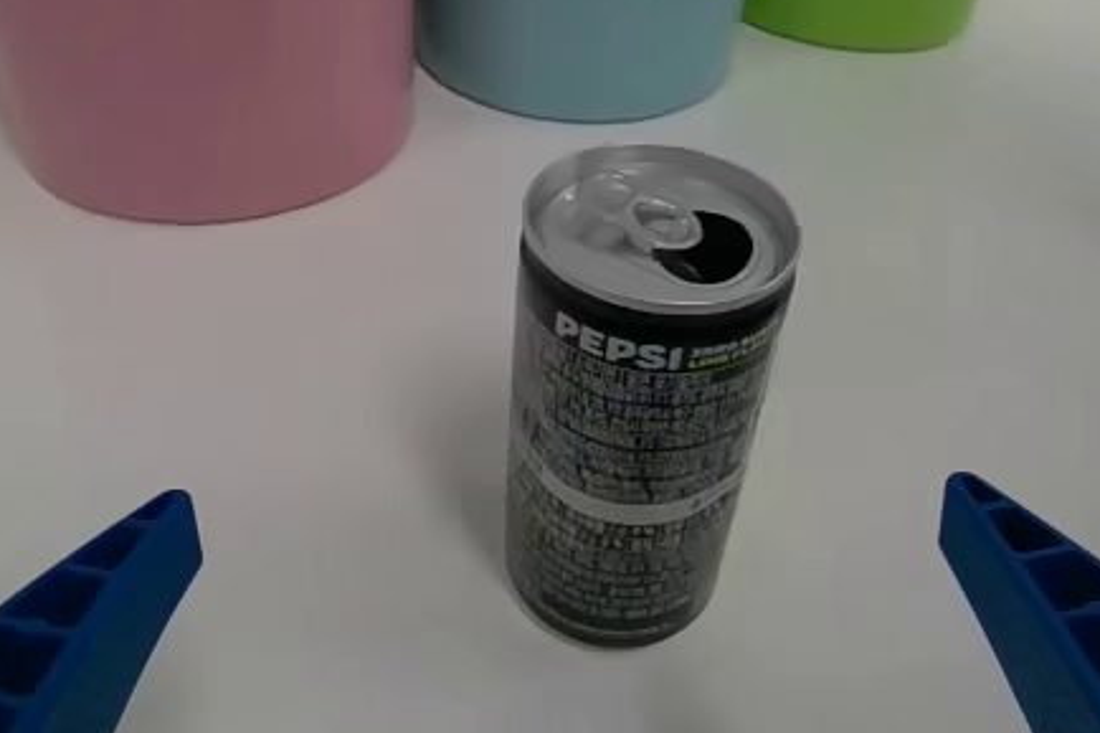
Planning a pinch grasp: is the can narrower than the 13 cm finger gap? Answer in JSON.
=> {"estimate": true}
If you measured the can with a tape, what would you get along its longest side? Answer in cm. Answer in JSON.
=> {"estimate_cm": 11.2}
